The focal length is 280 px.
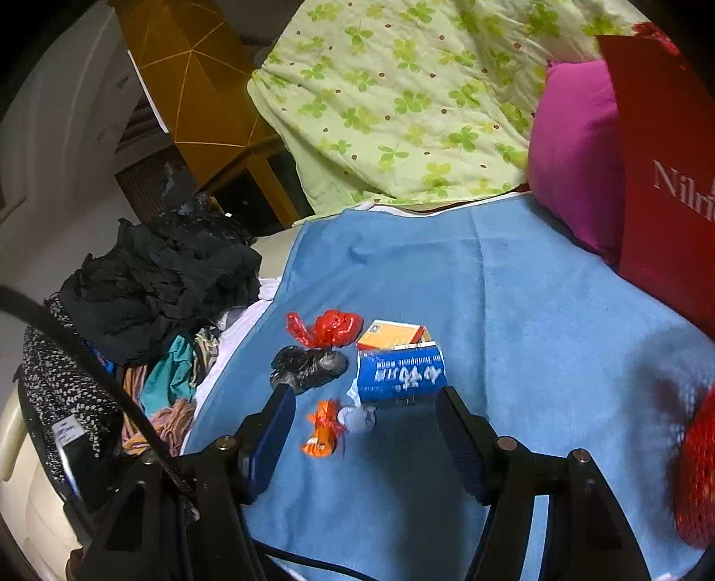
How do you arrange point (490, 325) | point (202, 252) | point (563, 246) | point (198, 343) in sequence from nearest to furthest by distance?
point (490, 325) → point (563, 246) → point (198, 343) → point (202, 252)

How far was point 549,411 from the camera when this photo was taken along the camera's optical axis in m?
0.204

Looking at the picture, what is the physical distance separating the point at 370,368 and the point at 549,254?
34.2 cm

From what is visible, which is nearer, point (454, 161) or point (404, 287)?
point (404, 287)

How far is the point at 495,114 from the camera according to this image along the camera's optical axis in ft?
2.019

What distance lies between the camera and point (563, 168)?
1.009ft

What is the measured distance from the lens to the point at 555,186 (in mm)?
353

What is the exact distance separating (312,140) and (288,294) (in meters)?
0.597

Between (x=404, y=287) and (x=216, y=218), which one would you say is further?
(x=216, y=218)

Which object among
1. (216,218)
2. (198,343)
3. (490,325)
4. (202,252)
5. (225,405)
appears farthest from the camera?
(216,218)

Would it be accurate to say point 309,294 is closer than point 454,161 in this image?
Yes

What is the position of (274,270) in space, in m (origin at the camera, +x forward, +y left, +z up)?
(0.816, 0.271, 0.139)

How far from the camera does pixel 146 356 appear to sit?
1.761 feet

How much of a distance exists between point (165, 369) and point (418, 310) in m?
0.613

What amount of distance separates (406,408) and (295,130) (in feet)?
3.376

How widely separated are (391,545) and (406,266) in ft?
1.499

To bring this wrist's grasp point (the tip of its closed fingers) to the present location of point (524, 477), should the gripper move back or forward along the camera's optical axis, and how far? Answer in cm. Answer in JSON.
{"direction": "back", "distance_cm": 7.3}

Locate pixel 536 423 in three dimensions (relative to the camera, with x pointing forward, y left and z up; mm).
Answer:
(202, -162, -100)

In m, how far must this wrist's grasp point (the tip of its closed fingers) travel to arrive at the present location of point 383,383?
0.129

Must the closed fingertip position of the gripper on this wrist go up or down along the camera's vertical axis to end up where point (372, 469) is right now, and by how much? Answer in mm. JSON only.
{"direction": "down", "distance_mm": 121}

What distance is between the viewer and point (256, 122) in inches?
33.64

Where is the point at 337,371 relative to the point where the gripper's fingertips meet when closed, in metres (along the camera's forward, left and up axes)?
(0.245, 0.035, -0.041)

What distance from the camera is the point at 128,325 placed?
0.534 metres

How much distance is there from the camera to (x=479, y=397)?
0.833 feet

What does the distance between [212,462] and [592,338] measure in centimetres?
34.7

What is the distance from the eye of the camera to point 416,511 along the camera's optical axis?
0.649 feet

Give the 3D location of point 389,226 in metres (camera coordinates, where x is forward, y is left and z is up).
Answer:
(0.671, -0.070, 0.226)
